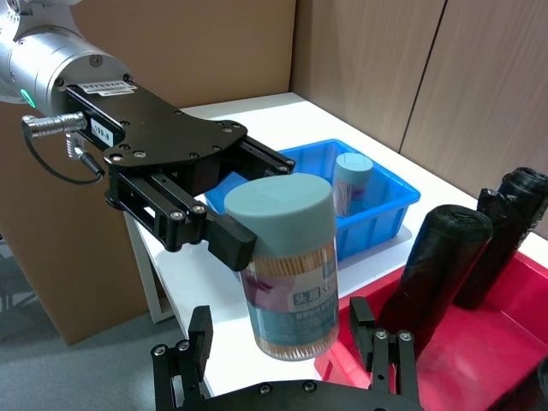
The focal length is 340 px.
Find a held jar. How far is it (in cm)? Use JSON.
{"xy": [289, 266], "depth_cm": 13.9}
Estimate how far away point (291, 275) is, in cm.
14.1
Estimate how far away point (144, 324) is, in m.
1.029
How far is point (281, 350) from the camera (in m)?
0.161
